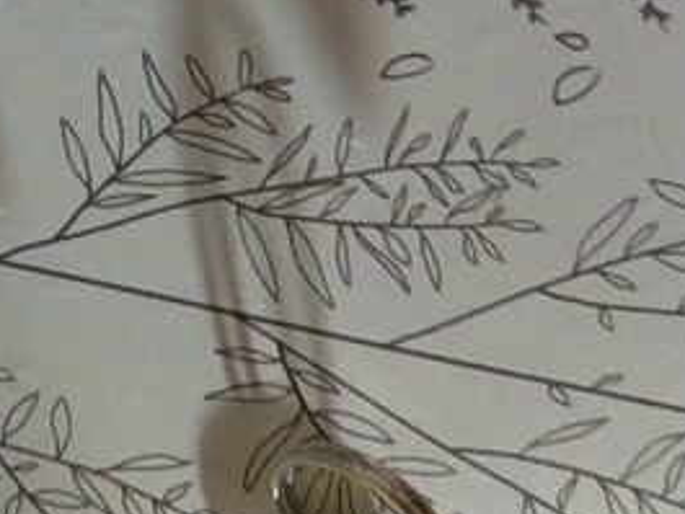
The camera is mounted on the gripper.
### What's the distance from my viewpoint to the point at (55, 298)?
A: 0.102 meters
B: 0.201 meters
A

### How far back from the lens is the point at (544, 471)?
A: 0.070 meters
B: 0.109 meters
B

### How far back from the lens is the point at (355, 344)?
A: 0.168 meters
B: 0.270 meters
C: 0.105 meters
C

